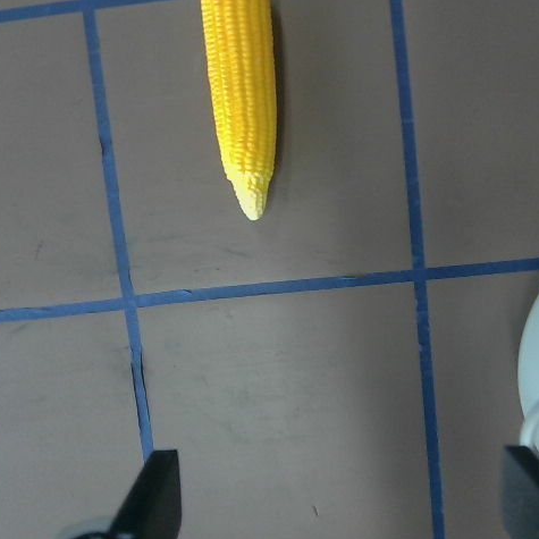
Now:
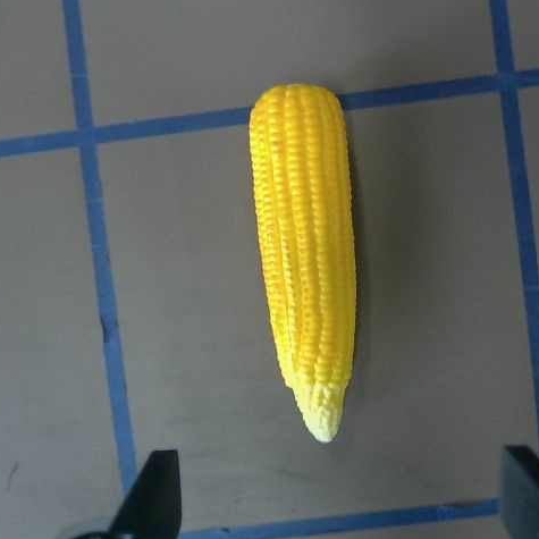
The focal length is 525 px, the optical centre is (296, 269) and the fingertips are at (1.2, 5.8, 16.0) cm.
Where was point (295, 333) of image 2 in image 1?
[231, 135]
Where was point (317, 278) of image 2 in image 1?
[245, 95]
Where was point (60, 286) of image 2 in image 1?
[70, 115]
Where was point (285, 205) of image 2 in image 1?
[223, 43]
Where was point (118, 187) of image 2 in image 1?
[111, 42]
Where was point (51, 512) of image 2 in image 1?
[66, 276]
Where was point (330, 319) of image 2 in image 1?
[254, 125]
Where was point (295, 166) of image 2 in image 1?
[230, 14]
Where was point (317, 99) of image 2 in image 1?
out of view
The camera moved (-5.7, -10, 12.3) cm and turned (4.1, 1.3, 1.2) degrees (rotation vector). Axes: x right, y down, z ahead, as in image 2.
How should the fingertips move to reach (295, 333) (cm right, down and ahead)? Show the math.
In image 1: (231, 135)
Lens distortion: small
With the camera's turn undone = (231, 135) rotated by (-4.1, -1.3, -1.2) degrees = (218, 176)
Parallax in y = 176 − 333 = -157 px
Pixels from centre = 176 − 269 = -93 px
Depth = (focal length × move down − pixels from centre × move ahead) / parallax = (525 × (-10) − (-93) × 12.3) / (-157) = (-5250 − (-1143.9)) / (-157) = -4106.1 / (-157) = 26.2 cm
Right of the camera = (x − centre x) × depth / focal length = (295 − 296) × 26.2 / 525 = 0.0 cm
Down from the camera = (y − centre y) × depth / focal length = (333 − 269) × 26.2 / 525 = 3.2 cm
From the fingertips = (right, down, depth) − fingertips = (0.0, 3.2, 26.2) − (1.2, 5.8, 16.0) = (-1.2, -2.6, 10.2) cm
Between the fingers? no
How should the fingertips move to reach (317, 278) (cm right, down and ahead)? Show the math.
In image 1: (245, 95)
Lens distortion: small
With the camera's turn undone = (245, 95) rotated by (-4.1, -1.3, -1.2) degrees = (231, 137)
Parallax in y = 137 − 278 = -141 px
Pixels from centre = 137 − 269 = -132 px
Depth = (focal length × move down − pixels from centre × move ahead) / parallax = (525 × (-10) − (-132) × 12.3) / (-141) = (-5250 − (-1623.6)) / (-141) = -3626.4 / (-141) = 25.7 cm
Right of the camera = (x − centre x) × depth / focal length = (317 − 296) × 25.7 / 525 = 1.0 cm
Down from the camera = (y − centre y) × depth / focal length = (278 − 269) × 25.7 / 525 = 0.4 cm
From the fingertips = (right, down, depth) − fingertips = (1.0, 0.4, 25.7) − (1.2, 5.8, 16.0) = (-0.2, -5.4, 9.7) cm
Between the fingers? no
